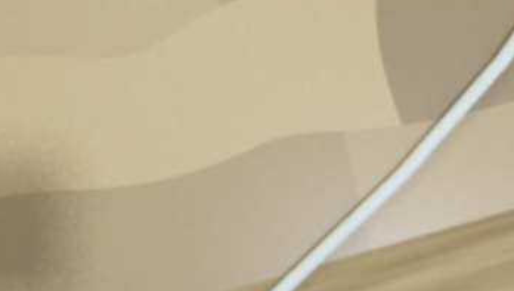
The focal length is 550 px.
camera depth of point (82, 276) (centimetres) = 16
depth to point (355, 105) (centimetres) = 17
real distance point (88, 45) to point (30, 245) (centimetres) = 6
point (503, 120) distance from viewpoint (centimetres) = 17
point (30, 245) distance to camera (centimetres) = 16
d(point (503, 120), point (355, 105)) (centimetres) = 4
point (88, 45) distance to camera (centimetres) = 17
